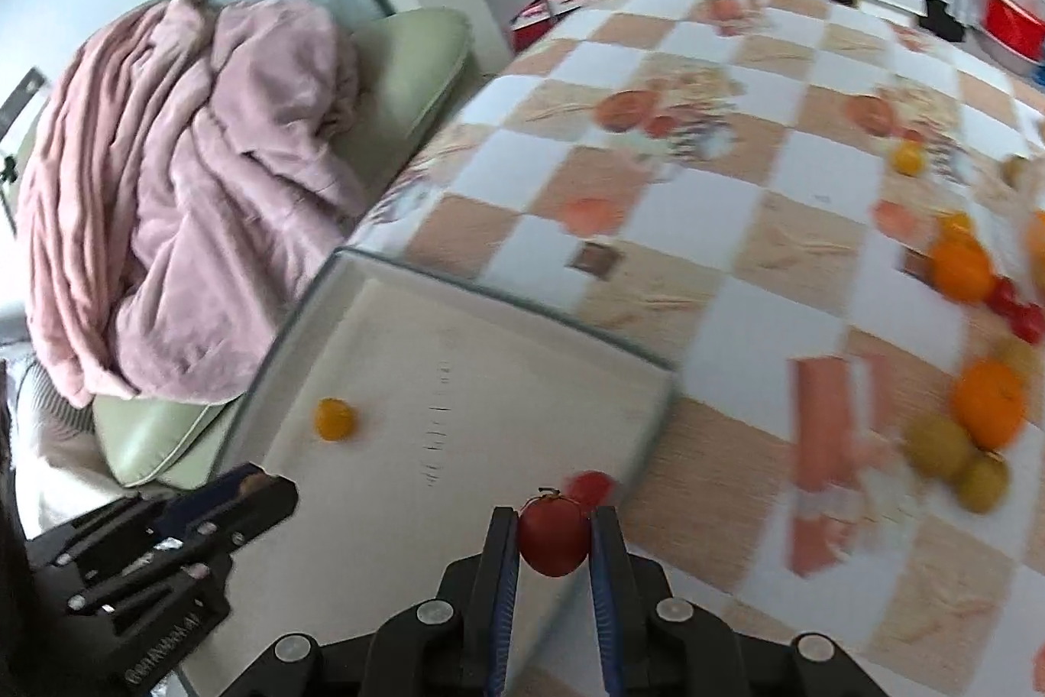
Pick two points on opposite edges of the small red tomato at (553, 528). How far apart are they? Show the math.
True size ~ 2.3 cm
Endpoints: (553, 491), (553, 577)
Size in pixels = 577 - 491 = 86 px
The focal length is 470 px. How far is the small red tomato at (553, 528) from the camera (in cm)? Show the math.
Distance from the camera = focal length * true size / size in pixels = 470 * 2.3 / 86 = 12.6 cm
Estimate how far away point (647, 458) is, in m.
0.19
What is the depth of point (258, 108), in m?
0.39
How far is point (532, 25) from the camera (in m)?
1.12
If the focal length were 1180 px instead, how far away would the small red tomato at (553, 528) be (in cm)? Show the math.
Distance from the camera = focal length * true size / size in pixels = 1180 * 2.3 / 86 = 31.6 cm
